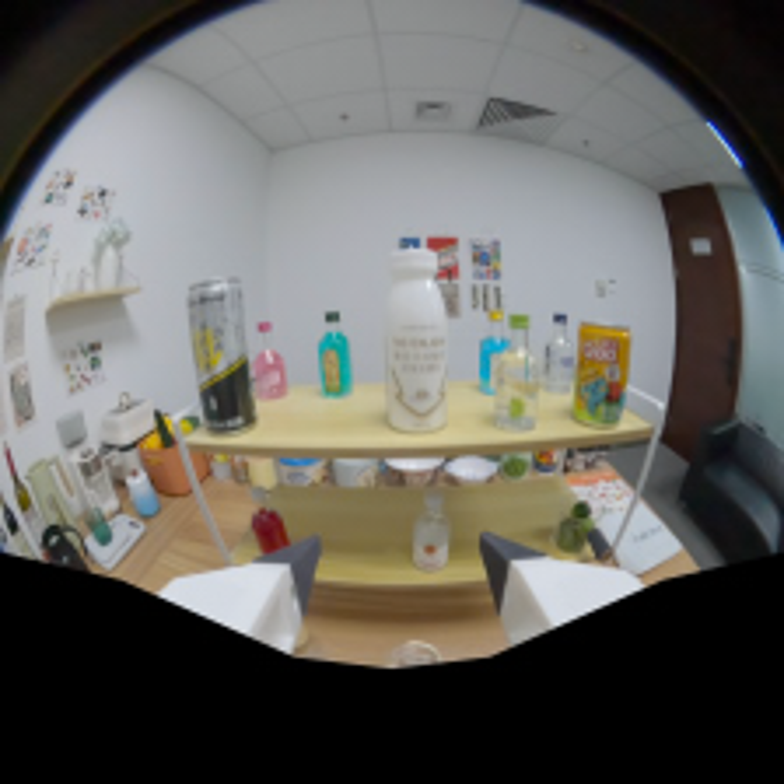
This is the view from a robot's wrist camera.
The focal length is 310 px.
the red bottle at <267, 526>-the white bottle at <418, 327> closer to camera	The white bottle
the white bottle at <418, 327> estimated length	0.144 m
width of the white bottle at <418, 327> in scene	0.047 m
